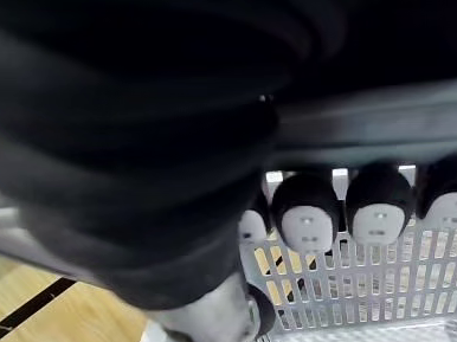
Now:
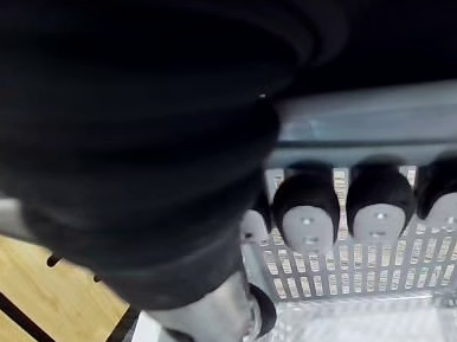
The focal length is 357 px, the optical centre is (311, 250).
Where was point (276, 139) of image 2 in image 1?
on the gripper
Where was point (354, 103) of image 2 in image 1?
moved
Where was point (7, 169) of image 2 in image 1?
on the gripper
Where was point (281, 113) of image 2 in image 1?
on the gripper
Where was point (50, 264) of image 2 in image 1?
hidden
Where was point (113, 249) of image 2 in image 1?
on the gripper
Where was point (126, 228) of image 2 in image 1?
on the gripper
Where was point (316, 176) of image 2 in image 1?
on the gripper
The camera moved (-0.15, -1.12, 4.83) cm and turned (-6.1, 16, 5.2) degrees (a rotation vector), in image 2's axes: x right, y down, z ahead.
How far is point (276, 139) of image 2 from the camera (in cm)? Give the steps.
Same point in image 1: it moves with the camera, so can't triangulate
Depth by eye ≈ 6.7 cm
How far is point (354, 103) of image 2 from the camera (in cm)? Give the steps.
Same point in image 1: it moved, so can't triangulate
Depth by eye ≈ 7.4 cm
